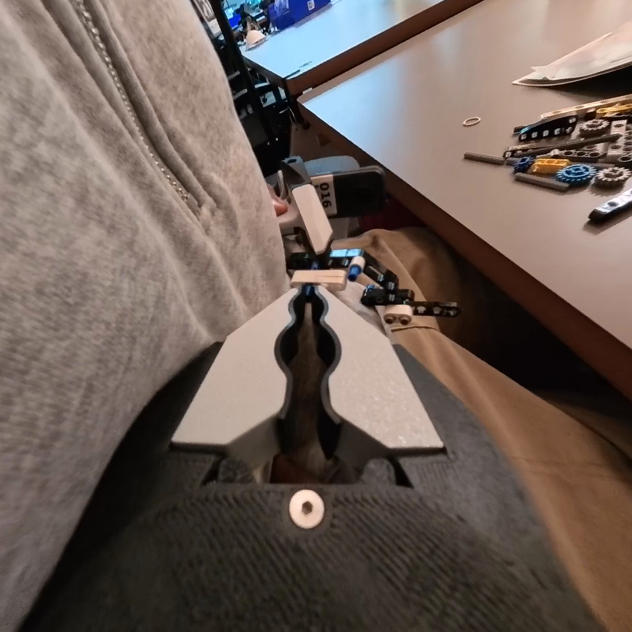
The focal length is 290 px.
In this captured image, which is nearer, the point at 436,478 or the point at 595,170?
the point at 436,478

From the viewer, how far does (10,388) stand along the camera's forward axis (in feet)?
0.150

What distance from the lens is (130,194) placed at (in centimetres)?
7.8

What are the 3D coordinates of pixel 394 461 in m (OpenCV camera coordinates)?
(0.017, 0.031, 0.063)

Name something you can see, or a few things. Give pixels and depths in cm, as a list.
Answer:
- smooth brown table [447, 93]: 38.6 cm
- blue pin [307, 289]: 13.3 cm

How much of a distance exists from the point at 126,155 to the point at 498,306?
0.927 feet

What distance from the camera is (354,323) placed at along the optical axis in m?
0.104

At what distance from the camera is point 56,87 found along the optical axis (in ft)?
0.203

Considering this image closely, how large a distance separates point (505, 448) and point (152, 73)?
0.239 meters

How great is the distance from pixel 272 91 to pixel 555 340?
96.3 cm

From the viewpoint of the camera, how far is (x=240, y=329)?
0.099 meters

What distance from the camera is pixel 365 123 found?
1.374 feet

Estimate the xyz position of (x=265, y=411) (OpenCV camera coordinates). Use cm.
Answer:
(-1.3, 2.4, 7.1)

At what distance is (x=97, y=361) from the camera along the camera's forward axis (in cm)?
6.0

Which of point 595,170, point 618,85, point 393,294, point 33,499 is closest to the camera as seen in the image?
point 33,499

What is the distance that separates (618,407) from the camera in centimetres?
17.6

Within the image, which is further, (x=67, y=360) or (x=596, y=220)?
(x=596, y=220)

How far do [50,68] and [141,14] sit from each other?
0.050m
